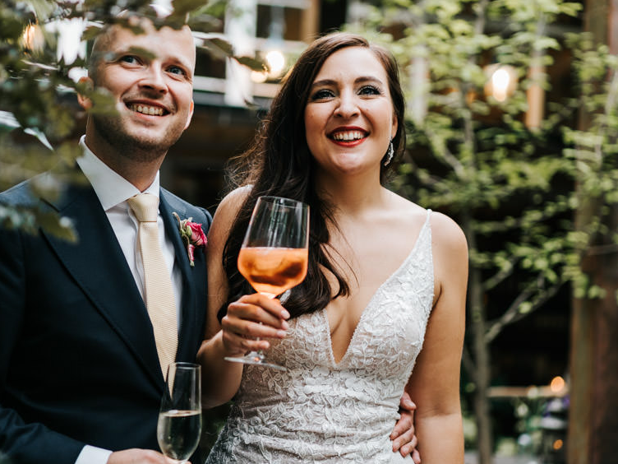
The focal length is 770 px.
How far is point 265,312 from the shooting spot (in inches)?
63.7

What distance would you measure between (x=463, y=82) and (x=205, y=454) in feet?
10.3

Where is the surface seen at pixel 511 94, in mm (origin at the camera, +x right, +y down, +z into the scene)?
(1489, -1013, 5795)

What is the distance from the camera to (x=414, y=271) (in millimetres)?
2240

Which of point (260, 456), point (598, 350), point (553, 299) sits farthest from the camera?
point (553, 299)

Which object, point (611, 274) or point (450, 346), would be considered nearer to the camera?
point (450, 346)

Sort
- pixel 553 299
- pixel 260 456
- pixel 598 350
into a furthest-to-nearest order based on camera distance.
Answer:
1. pixel 553 299
2. pixel 598 350
3. pixel 260 456

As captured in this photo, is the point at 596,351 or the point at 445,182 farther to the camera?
the point at 445,182

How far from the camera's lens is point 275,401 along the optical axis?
2078mm

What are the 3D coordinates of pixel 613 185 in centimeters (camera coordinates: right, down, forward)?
(190, -29, 495)

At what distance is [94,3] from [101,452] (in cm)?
99

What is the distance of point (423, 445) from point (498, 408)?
5939 mm

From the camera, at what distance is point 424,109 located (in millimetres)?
5936

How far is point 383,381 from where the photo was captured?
2.15m

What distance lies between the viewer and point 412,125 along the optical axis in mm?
5558

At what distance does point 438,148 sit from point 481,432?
6.47 feet

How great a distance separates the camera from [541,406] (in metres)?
7.34

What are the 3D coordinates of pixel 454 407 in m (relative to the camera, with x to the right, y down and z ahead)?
(0.42, 0.51, 2.27)

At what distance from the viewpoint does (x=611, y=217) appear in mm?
4953

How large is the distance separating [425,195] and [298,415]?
3.61 metres

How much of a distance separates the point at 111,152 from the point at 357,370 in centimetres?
88

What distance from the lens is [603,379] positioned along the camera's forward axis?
4634 mm

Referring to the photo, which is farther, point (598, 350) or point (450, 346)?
point (598, 350)
